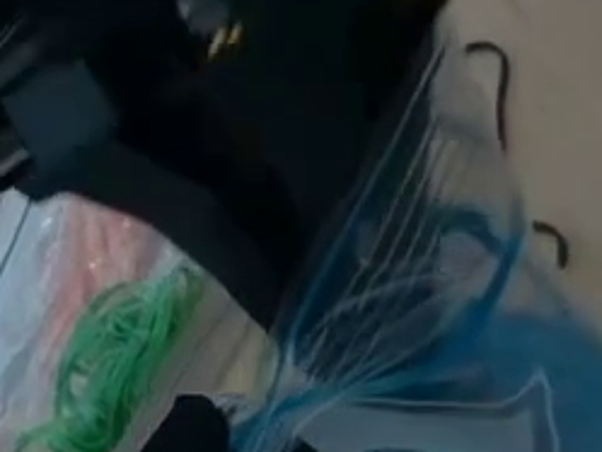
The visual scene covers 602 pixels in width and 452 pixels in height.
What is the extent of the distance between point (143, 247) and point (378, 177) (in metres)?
0.27

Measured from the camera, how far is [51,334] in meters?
0.38

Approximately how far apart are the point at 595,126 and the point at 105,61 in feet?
0.69

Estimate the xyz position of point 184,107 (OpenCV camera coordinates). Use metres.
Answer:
(-0.019, -0.019, 0.127)

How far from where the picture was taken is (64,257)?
0.40m

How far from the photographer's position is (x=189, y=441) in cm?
8.6

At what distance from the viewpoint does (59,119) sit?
12.5 cm

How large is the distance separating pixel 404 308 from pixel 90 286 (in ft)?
0.91

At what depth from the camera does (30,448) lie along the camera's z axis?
0.35 metres

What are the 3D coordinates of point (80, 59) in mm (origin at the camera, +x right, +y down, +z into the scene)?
(-35, -27, 123)

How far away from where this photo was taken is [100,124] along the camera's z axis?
0.12 metres

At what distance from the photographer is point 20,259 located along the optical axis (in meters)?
0.42

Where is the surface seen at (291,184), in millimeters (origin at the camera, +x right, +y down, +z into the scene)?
(-2, -6, 130)

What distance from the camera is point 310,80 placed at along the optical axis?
12.3cm

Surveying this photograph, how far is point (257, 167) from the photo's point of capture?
13.0 centimetres
